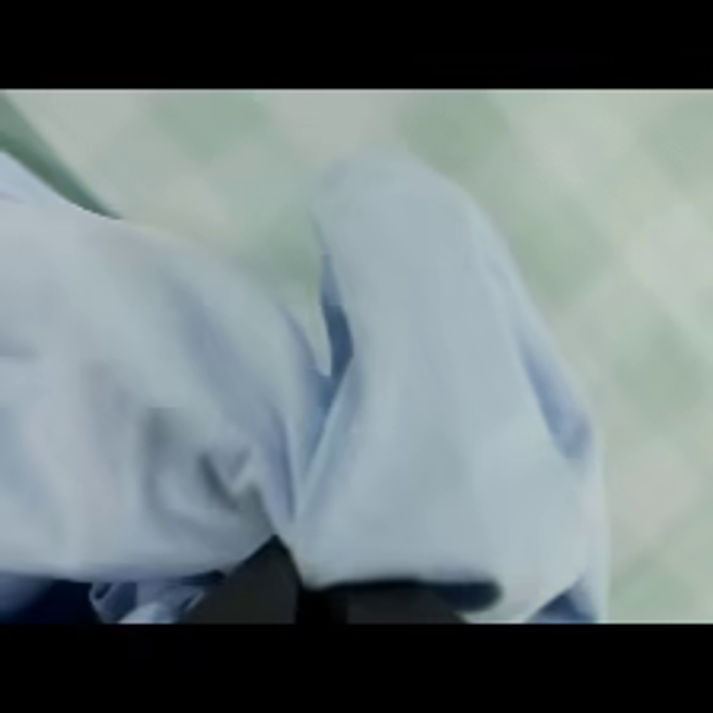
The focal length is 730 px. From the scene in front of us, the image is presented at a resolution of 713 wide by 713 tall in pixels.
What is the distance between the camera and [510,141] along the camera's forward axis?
33.2cm

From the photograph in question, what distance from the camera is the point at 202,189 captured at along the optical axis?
325mm

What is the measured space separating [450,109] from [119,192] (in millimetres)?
153

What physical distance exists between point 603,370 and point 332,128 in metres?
0.167

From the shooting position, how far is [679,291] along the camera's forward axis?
341mm

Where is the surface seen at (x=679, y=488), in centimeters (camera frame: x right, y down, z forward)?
(17.6, 4.4, 34.8)

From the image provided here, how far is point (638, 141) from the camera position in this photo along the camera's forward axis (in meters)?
0.335

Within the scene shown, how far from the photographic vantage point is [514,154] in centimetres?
33.2

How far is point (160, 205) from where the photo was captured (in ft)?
1.063

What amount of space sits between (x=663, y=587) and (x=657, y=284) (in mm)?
144

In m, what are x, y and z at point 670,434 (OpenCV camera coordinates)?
(0.170, 0.018, 0.346)

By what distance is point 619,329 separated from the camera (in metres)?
0.340

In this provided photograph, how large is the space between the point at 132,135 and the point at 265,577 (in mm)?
239

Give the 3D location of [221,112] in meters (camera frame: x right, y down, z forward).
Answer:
(-0.039, -0.126, 0.325)

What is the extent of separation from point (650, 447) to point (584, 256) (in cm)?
9.6

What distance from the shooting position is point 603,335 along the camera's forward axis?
340mm

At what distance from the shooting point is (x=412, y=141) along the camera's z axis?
1.081ft

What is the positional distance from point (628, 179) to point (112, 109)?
235mm
